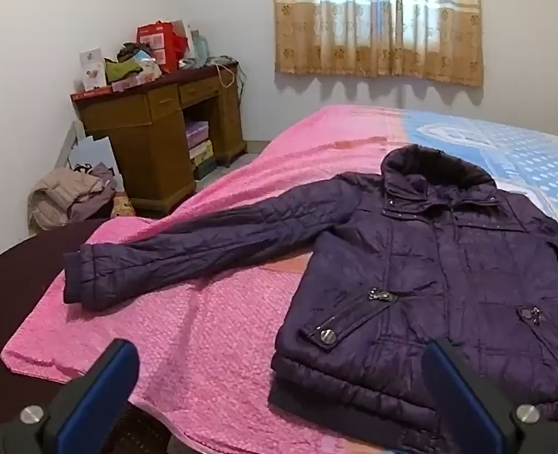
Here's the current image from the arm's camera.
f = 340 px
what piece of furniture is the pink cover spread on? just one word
bed
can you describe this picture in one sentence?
a dark purple quilted jacket is spread out on a bed with pink and blue covers, with a cluttered wooden desk and a curtained window behind it and two gripper fingers in front.
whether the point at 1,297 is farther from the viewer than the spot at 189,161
No
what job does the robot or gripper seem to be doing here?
probably folding a jacket
